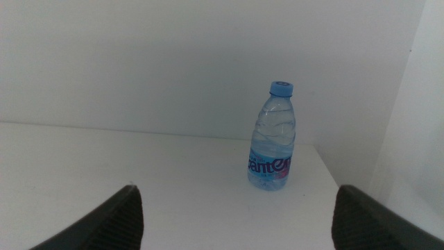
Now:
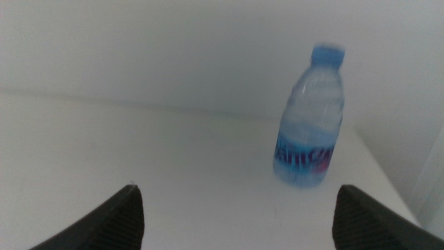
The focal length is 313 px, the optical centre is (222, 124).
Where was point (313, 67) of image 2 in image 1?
[272, 97]
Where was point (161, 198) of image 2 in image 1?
[161, 202]
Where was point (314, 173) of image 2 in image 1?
[278, 179]
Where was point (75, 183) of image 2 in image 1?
[92, 193]
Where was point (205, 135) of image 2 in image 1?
[192, 153]
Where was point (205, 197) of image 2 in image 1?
[195, 200]
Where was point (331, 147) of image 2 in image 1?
[288, 158]
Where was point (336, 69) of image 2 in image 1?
[288, 98]
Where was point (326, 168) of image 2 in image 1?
[286, 174]
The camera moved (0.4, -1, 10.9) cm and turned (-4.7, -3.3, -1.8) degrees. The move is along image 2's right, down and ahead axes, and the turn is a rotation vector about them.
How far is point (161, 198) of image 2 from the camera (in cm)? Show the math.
Match in image 1: (161, 202)
Lens distortion: small
With the camera's turn undone = (161, 202) rotated by (4.7, 3.3, 1.8) degrees = (178, 173)
Shift in y = 173 - 198 = -25 px
Pixels from centre = 173 - 124 = 49 px
Depth = (focal length × move down - pixels from centre × move ahead) / shift = (313 × (-1) - 49 × 10.9) / (-25) = (-313 - 534.1) / (-25) = -847.1 / (-25) = 33.9 cm
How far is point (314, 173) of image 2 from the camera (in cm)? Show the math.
Match in image 1: (278, 179)
Lens distortion: small
With the camera's turn undone = (278, 179) rotated by (4.7, 3.3, 1.8) degrees = (295, 155)
Shift in x = 295 - 314 = -19 px
Pixels from centre = 295 - 222 = 73 px
Depth = (focal length × move right - pixels from centre × move ahead) / shift = (313 × 0.4 - 73 × 10.9) / (-19) = (125.2 - 795.7) / (-19) = -670.5 / (-19) = 35.3 cm
